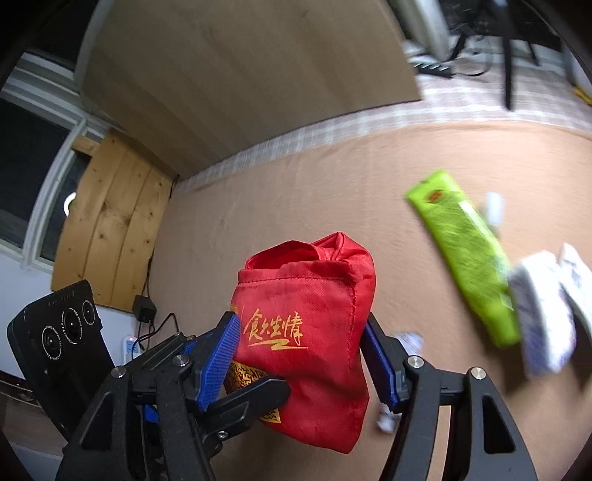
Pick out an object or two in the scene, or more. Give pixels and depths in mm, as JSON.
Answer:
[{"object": "green packet", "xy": [466, 259], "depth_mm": 135}]

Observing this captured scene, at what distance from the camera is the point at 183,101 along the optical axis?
289 mm

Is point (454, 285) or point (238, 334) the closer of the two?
point (238, 334)

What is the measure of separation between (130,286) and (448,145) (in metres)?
0.680

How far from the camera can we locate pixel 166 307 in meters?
0.399

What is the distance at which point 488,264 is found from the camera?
120 millimetres

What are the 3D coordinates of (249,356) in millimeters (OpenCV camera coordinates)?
(-24, 51, 106)

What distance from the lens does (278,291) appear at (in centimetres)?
11.5

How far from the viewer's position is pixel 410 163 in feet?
0.633

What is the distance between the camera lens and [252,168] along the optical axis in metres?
0.344

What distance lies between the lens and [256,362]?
0.103m

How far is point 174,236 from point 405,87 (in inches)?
20.00

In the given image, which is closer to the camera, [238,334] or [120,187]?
[238,334]

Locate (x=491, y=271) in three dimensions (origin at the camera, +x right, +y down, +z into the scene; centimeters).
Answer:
(13.7, 1.1, 11.7)

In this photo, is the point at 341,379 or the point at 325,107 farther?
the point at 325,107

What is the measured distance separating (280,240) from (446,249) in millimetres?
178

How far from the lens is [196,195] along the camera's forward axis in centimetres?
44.6

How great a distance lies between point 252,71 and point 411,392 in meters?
0.351
